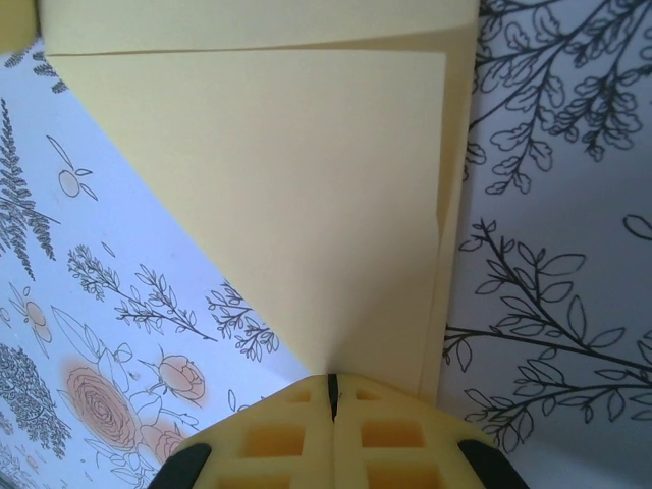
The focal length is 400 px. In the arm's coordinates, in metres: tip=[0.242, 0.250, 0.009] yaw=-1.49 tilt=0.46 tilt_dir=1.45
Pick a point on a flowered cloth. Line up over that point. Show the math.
Flowered cloth: at (551, 255)
Spot straight below the gripper: (336, 391)
Offset right in the image ~ 0.040 m
Offset up in the image ~ 0.042 m
Image right, in the arm's axes = (cos(yaw), sin(yaw)) = (cos(-1.49), sin(-1.49)) = (0.081, -0.997)
Image up, in the arm's axes = (-sin(yaw), cos(yaw)) = (0.997, 0.081)
Move = offset right * image right + offset up * image up = 0.040 * (0.081, -0.997) + 0.042 * (0.997, 0.081) = (0.045, -0.036) m
Goal = tip + move = (0.242, 0.250) + (0.045, -0.036) = (0.287, 0.214) m
Length of the move = sqrt(0.045**2 + (-0.036)**2) = 0.058 m
Already lined up (within 0.02 m)? 0.058 >= 0.02, so no
